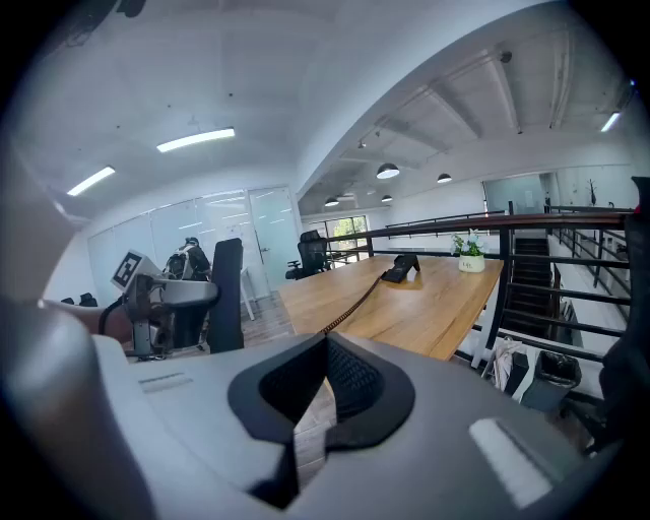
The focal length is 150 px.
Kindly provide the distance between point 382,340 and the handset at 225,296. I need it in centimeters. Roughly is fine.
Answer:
Looks like 37 cm.
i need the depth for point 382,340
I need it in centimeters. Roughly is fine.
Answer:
Maybe 36 cm.
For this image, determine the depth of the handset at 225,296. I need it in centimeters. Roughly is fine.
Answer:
It's about 20 cm away.
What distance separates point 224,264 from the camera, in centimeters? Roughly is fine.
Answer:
About 22 cm.
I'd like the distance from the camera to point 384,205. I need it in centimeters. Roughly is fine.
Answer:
Somewhere near 628 cm.
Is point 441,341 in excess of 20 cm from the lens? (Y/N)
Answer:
Y
